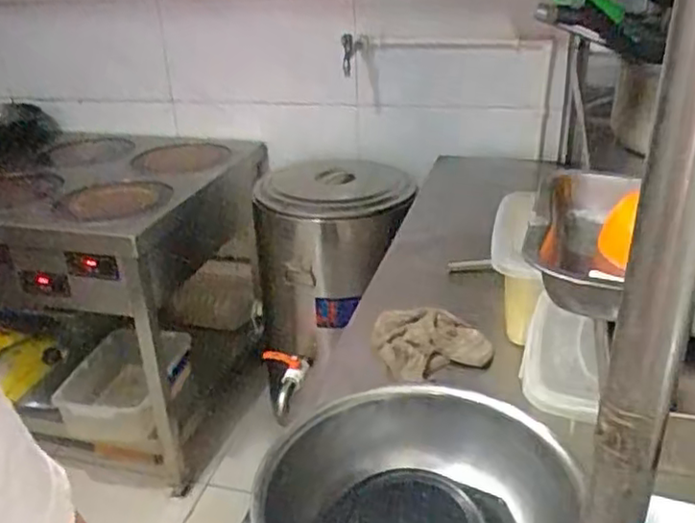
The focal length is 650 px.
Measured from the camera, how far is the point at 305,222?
161.8 cm

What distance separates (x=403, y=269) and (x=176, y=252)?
75.7 centimetres

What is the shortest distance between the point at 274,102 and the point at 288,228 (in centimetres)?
62.0

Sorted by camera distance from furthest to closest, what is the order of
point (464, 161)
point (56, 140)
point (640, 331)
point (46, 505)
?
1. point (56, 140)
2. point (464, 161)
3. point (640, 331)
4. point (46, 505)

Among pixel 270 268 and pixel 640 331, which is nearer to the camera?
pixel 640 331

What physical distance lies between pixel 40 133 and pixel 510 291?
6.423ft

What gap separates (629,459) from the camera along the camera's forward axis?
0.380m

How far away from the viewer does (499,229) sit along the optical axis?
108.1 centimetres

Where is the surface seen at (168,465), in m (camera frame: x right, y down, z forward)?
(-0.504, 0.574, 1.833)

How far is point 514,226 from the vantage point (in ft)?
3.454

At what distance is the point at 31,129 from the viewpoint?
2309 millimetres

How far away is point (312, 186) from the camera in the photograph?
1732mm

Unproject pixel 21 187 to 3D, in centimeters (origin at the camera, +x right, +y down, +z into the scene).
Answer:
(-82.6, -18.6, 165.1)

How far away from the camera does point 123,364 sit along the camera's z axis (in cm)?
175.2

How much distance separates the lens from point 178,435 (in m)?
1.893

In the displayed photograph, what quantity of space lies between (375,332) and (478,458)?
0.367 m

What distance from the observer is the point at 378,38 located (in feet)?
6.135

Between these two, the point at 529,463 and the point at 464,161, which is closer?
the point at 529,463

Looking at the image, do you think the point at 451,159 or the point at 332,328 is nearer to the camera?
the point at 332,328

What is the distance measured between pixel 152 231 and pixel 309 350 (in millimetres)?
582

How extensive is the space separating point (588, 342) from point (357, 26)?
57.73 inches

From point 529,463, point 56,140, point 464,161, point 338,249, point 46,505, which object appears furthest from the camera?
point 56,140

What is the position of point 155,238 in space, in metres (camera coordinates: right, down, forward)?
(-0.558, -0.066, 1.896)
